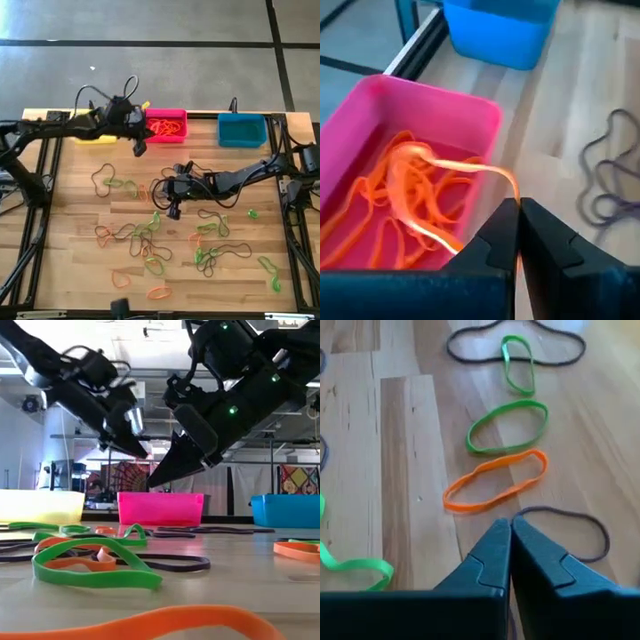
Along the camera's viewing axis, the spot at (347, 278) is 0.035 m out.
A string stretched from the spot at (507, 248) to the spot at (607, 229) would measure 0.210 m.
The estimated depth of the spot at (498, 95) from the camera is 0.335 m.
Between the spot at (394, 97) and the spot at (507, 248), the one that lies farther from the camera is the spot at (394, 97).
